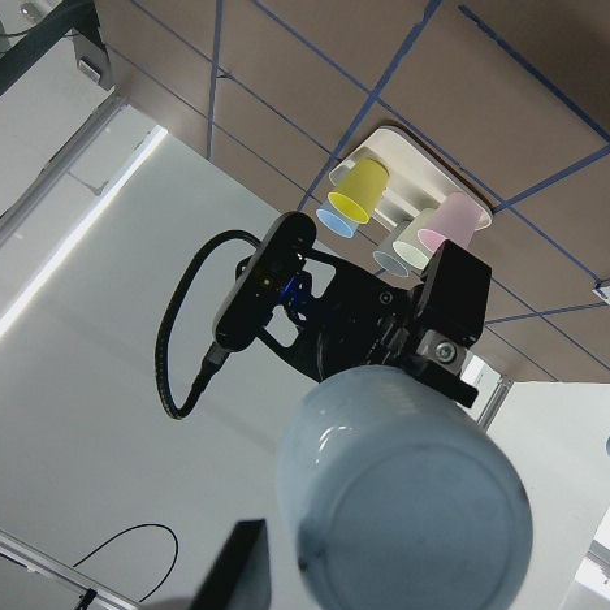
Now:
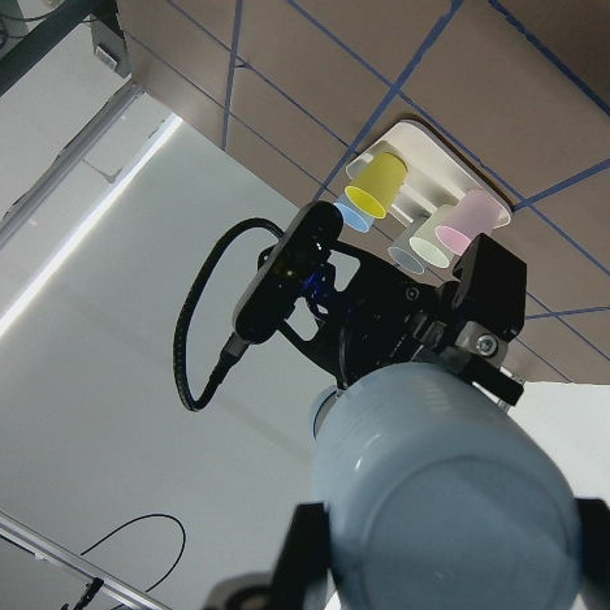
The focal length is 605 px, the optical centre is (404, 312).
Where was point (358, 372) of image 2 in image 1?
moved
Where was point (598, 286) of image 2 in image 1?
[579, 285]
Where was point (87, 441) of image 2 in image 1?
[78, 454]
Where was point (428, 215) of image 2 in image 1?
[411, 219]
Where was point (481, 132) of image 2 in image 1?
[459, 136]
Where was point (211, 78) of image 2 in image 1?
[193, 89]
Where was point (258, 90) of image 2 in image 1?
[240, 99]
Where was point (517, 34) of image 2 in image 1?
[488, 40]
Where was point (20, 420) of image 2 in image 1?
[10, 435]
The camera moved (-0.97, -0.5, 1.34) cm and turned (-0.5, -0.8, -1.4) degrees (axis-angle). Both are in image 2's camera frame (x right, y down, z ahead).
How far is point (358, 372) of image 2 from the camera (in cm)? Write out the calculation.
In image 1: it moved, so can't triangulate
Depth: about 30.6 cm
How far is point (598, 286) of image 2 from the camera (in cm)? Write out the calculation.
In image 1: (579, 285)
Lens distortion: small
Without the rotation = (579, 285) rotated by (0.5, 0.8, 1.4) degrees = (589, 284)
Shift in x = 589 - 598 = -9 px, too small to triangulate
Depth: about 94.1 cm
